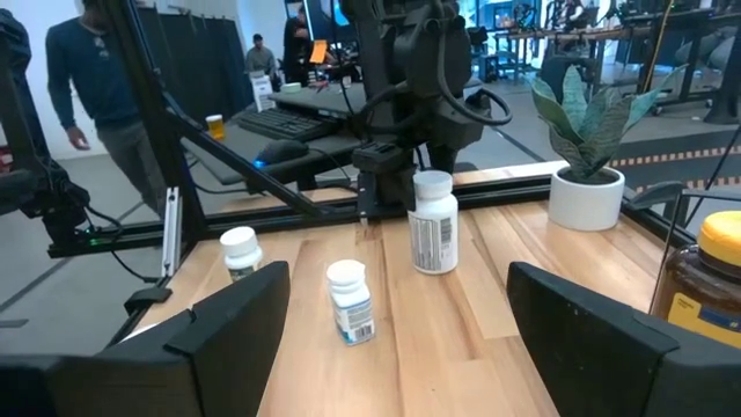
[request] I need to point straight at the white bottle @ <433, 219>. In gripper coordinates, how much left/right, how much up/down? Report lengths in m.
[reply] 0.070 meters to the right / 0.118 meters down
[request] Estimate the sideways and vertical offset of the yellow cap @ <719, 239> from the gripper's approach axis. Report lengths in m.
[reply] 0.188 meters to the right / 0.033 meters down
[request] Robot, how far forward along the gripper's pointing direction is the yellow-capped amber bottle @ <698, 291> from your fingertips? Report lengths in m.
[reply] 0.092 meters
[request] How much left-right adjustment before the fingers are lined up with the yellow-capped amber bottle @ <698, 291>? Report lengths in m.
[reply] 0.183 meters to the right
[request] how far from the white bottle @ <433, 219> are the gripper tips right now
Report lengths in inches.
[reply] 14.4 inches
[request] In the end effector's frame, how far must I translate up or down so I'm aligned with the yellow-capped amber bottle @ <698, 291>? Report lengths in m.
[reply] 0.065 meters down
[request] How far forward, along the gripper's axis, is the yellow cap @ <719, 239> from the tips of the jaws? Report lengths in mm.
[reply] 96 millimeters
